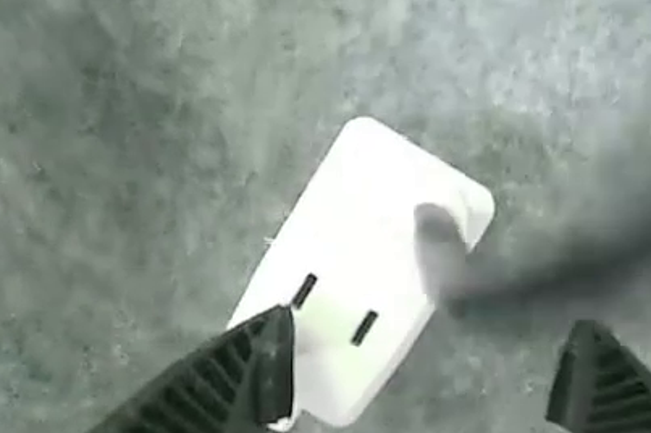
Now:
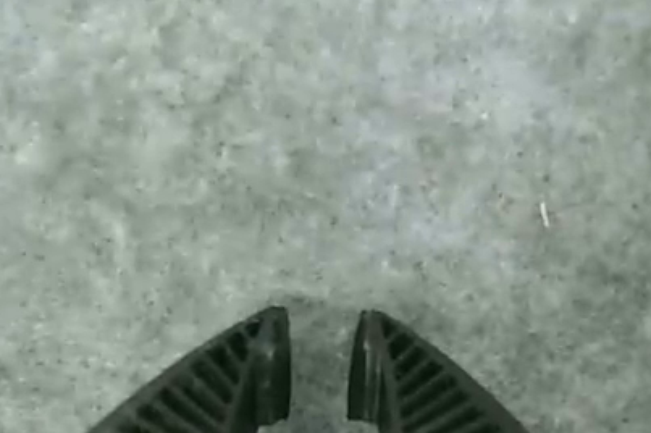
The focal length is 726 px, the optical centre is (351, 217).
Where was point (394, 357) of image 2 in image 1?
on the gripper
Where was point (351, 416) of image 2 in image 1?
on the gripper
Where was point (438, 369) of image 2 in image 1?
on the gripper
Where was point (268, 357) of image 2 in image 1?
on the gripper
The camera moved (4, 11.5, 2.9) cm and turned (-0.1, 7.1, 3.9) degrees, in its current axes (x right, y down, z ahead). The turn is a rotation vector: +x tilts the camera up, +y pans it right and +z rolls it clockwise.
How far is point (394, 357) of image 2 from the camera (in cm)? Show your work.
Match in image 1: it moves with the camera, so can't triangulate
Estimated depth: about 11.4 cm
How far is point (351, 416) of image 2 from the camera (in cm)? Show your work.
Match in image 1: it moves with the camera, so can't triangulate
Estimated depth: about 11.9 cm
